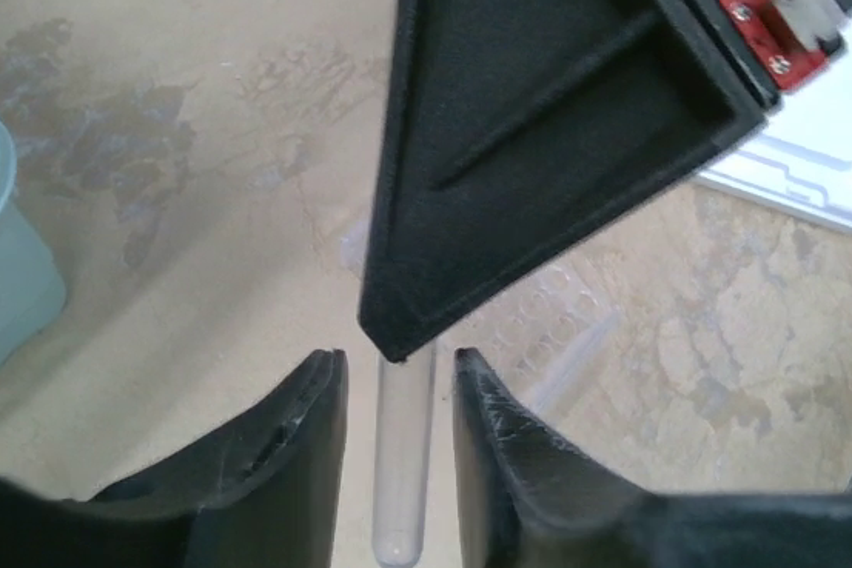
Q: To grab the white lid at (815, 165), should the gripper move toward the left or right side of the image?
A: Right.
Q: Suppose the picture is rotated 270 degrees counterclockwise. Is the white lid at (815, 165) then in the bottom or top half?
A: Bottom.
